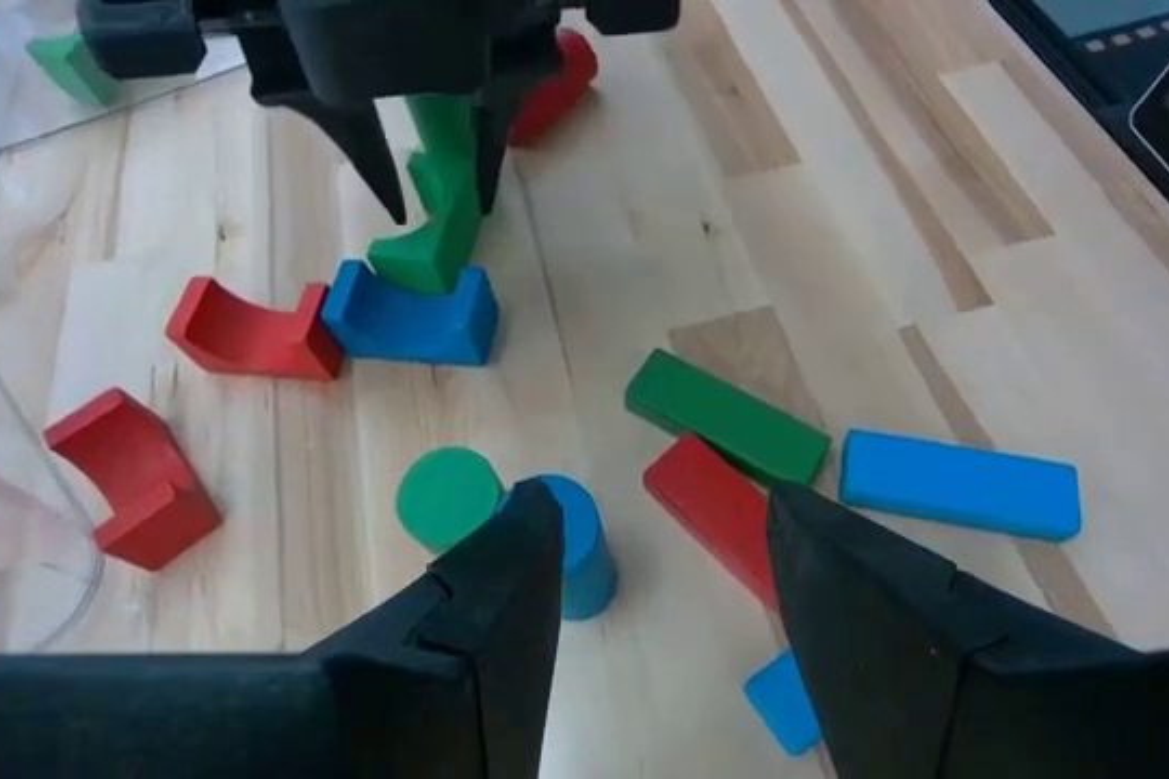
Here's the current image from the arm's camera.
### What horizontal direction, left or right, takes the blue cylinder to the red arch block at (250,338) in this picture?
Left

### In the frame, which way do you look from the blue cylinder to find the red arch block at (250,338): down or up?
Up

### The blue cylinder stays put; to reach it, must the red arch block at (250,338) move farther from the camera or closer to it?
Closer

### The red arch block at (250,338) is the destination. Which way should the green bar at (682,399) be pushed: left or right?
Left

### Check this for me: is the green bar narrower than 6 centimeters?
Yep

